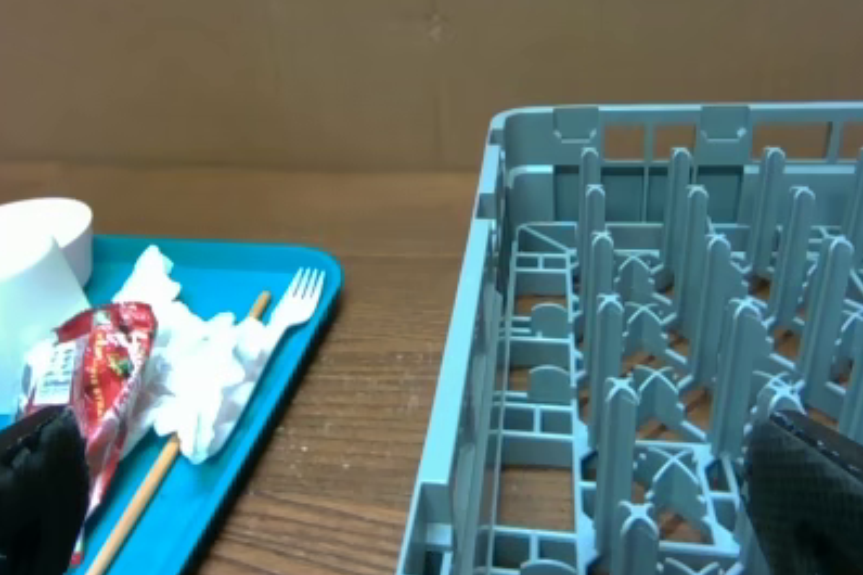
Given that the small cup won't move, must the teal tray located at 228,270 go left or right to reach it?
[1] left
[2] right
[1]
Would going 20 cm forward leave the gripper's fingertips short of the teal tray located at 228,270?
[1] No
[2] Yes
[2]
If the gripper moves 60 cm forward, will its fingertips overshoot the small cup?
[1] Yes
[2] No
[1]
